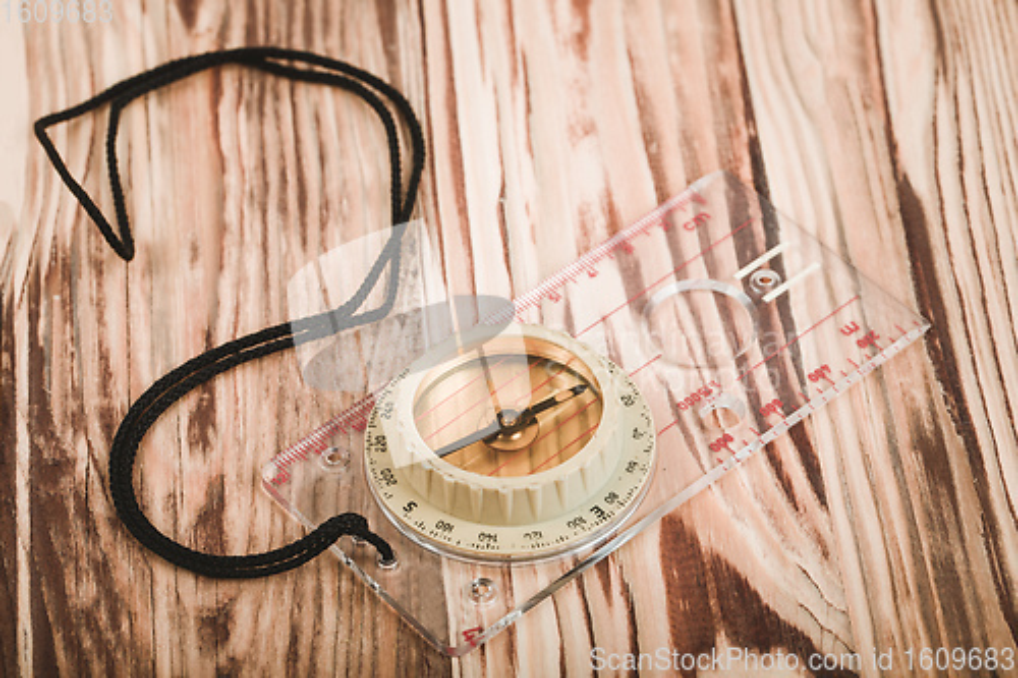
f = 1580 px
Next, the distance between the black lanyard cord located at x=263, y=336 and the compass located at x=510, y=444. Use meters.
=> 0.055 m.
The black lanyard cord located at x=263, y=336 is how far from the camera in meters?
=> 0.302 m.
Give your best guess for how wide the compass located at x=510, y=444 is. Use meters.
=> 0.051 m.
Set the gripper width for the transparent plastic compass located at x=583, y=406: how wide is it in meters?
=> 0.068 m.
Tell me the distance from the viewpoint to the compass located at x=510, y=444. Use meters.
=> 0.280 m.
